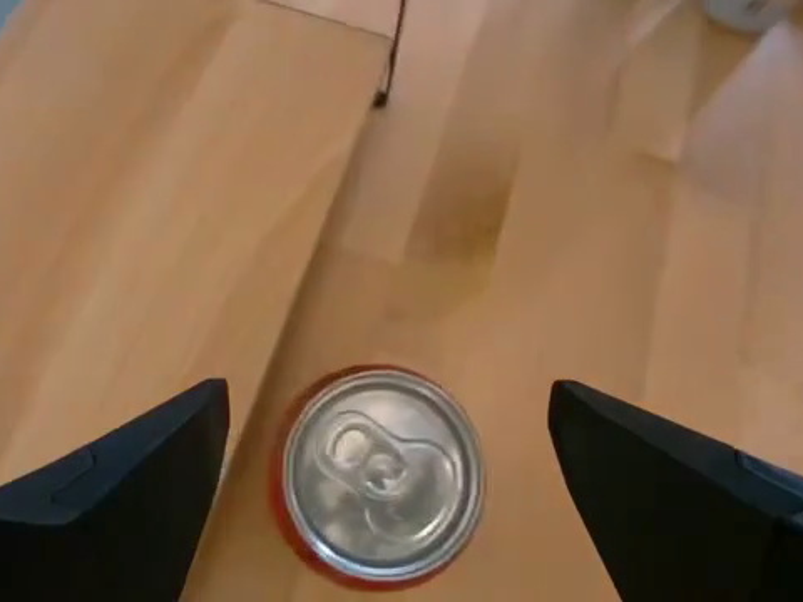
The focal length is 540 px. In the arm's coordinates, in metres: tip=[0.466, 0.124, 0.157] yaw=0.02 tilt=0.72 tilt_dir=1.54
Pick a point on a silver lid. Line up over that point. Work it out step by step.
Silver lid: pixel (383, 465)
Where the gripper would land: (349, 465)
Offset right in the picture: about 0.017 m
Offset up in the picture: about 0.000 m
Picture right, in the arm's axes = (cos(yaw), sin(yaw)) = (cos(0.02), sin(0.02)) = (1.000, 0.020)
Picture up, in the arm's axes = (-sin(yaw), cos(yaw)) = (-0.020, 1.000)
Move = offset right * picture right + offset up * picture up = 0.017 * (1.000, 0.020) + 0.000 * (-0.020, 1.000) = (0.017, 0.000) m
Goal = tip + move = (0.466, 0.124) + (0.017, 0.000) = (0.483, 0.124) m
Length of the move = sqrt(0.017^2 + 0.000^2) = 0.017 m
Lined up to begin with (within 0.02 m)? 0.017 < 0.02, so yes
